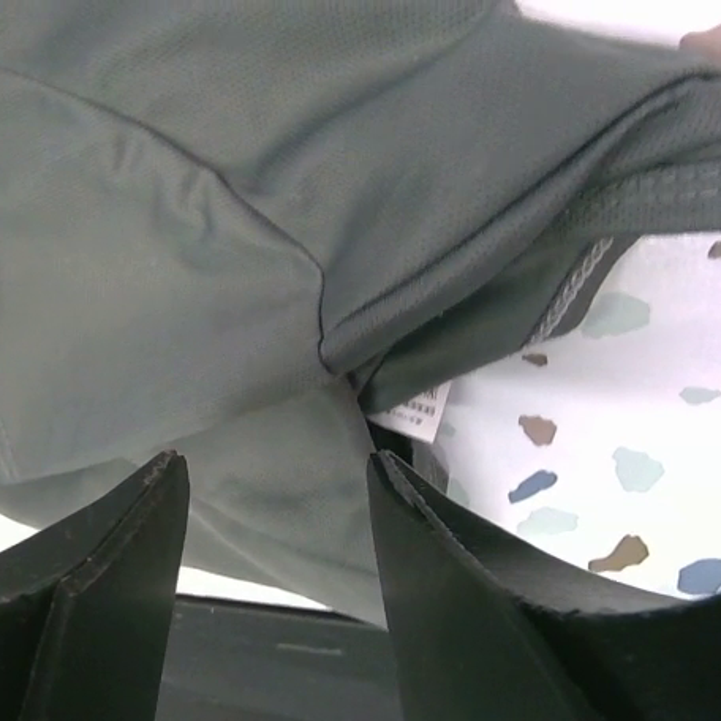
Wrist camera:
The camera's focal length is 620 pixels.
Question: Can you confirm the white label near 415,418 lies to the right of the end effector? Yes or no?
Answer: yes

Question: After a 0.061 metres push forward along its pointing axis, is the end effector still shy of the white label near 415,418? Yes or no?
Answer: no

